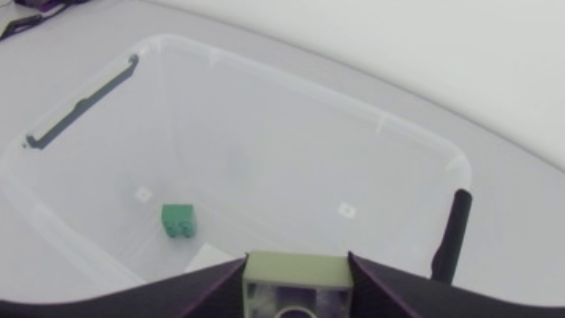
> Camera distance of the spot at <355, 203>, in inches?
11.5 inches
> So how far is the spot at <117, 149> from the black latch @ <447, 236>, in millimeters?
277 millimeters
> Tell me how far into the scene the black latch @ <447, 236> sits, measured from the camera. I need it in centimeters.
17.4 centimeters
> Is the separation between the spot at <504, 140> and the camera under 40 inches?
Yes
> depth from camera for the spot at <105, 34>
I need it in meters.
0.632 meters
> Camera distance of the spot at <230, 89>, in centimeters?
29.0 centimeters
